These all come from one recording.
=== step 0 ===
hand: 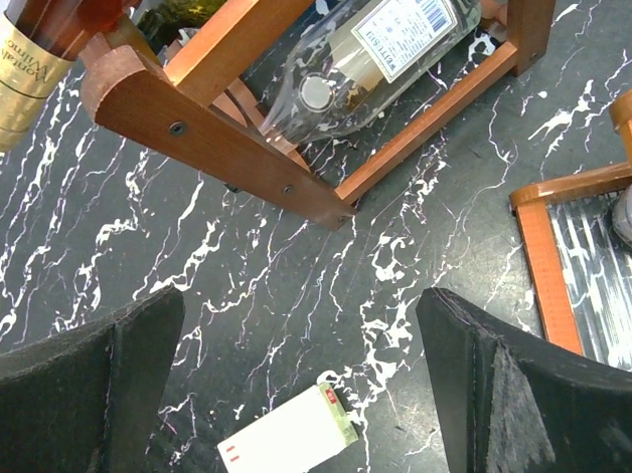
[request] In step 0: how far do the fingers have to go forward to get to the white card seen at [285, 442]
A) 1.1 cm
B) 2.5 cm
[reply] B) 2.5 cm
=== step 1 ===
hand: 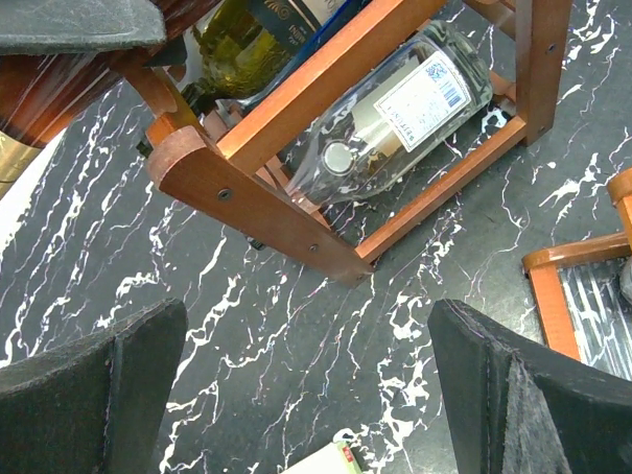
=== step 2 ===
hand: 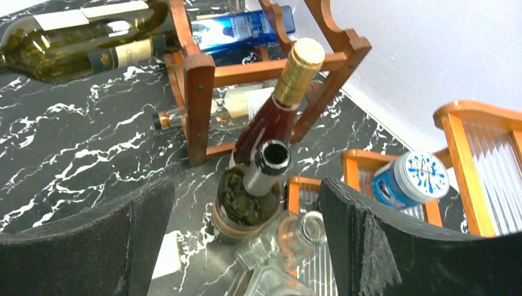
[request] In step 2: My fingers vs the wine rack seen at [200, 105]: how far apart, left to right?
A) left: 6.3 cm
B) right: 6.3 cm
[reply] A) left: 6.3 cm
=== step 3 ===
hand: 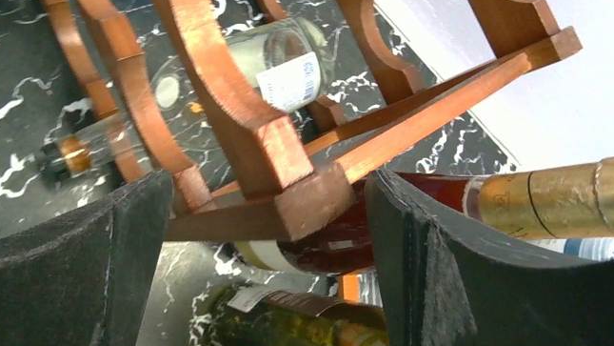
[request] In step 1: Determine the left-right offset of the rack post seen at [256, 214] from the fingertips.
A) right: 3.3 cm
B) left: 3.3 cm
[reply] B) left: 3.3 cm
